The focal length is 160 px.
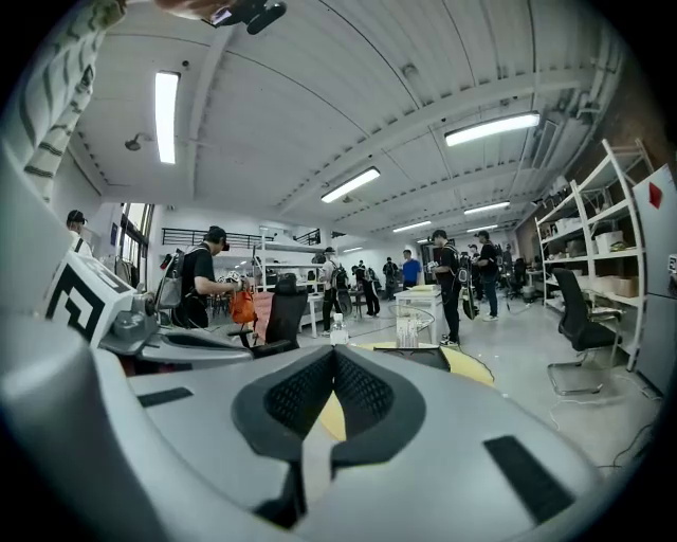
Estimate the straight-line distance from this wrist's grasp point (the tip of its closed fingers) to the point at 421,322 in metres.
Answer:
1.931

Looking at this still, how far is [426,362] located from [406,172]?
3.138 metres

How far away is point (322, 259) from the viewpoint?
402.5cm

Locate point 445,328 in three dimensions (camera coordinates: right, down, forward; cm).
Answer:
(189.3, 106.9, 240.2)

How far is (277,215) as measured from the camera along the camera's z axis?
3660 mm

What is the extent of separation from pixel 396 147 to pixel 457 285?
215.9 cm

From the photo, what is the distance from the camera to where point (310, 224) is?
14.233 feet

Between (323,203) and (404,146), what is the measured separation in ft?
7.324

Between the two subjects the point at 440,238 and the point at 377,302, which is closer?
the point at 440,238

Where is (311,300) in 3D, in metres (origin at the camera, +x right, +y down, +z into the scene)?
(-0.480, 0.587, 2.853)

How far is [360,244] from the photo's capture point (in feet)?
17.749

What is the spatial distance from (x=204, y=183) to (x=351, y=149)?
8.785ft

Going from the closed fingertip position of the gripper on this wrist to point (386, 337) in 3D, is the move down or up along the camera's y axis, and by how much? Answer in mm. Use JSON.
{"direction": "down", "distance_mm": 1155}

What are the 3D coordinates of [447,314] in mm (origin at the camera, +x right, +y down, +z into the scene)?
(1510, 647, 1901)

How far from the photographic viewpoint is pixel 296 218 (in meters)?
4.103

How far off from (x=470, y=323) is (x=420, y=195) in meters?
2.832

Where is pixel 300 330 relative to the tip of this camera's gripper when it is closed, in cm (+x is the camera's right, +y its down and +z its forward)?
(-76.5, 126.3, 306.5)

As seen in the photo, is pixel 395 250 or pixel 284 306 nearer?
pixel 284 306

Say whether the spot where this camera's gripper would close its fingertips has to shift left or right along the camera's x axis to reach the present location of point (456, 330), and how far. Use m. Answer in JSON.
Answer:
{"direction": "right", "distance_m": 1.649}

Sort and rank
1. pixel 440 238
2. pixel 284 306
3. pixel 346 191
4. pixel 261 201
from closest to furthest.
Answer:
pixel 284 306, pixel 440 238, pixel 346 191, pixel 261 201

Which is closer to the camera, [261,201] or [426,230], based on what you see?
[261,201]

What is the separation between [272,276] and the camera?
3.143 metres

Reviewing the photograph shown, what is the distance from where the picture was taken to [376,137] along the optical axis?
170.6 centimetres

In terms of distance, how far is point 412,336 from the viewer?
2.167 feet

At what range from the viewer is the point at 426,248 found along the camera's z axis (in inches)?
206.17

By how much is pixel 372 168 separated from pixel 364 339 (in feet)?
8.797

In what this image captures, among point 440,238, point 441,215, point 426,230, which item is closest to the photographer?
point 440,238
